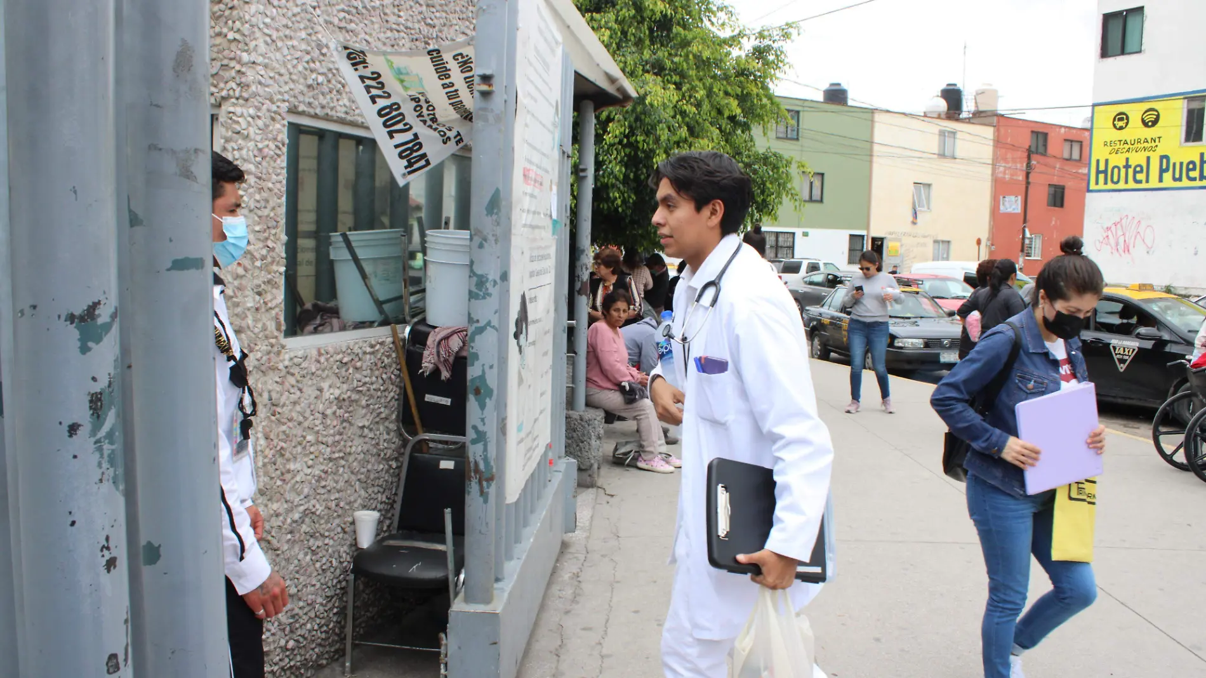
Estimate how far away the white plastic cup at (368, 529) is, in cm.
387.5
